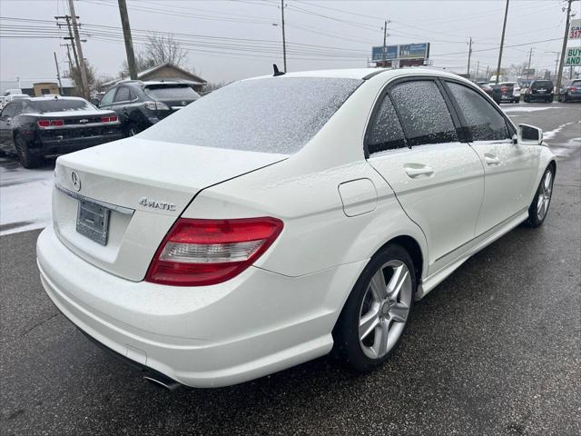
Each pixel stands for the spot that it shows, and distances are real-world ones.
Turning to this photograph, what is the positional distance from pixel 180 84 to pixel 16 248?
6.98 m

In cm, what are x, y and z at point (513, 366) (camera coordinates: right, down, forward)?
(122, 81, 229)

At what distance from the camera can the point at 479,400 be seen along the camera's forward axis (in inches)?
81.0

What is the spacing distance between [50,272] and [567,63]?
52300 mm

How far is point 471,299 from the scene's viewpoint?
3.04 meters

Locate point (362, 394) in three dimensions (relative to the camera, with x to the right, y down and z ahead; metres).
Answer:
(0.36, 0.89, 2.12)

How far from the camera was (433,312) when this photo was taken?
9.49ft

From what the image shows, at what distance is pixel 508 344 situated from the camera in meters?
2.49

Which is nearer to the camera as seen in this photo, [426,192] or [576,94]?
[426,192]

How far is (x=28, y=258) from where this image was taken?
392 cm

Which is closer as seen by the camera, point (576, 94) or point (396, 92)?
point (396, 92)

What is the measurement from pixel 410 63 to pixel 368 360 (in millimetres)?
67726

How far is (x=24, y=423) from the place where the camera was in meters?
1.97

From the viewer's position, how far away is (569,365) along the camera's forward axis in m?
2.30

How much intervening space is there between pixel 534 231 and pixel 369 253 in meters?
3.30

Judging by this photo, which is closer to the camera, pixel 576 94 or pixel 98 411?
pixel 98 411

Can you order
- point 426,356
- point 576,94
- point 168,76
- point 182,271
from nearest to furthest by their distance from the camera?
point 182,271
point 426,356
point 576,94
point 168,76

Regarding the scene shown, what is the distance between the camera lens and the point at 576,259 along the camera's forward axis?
3.68 metres

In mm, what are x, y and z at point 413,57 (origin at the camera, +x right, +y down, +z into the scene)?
(23094, -30082, 79000)

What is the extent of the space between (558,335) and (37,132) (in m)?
8.25

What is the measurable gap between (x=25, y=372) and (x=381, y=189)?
2166 millimetres

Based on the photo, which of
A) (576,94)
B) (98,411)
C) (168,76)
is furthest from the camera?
(168,76)

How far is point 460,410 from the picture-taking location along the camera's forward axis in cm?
199
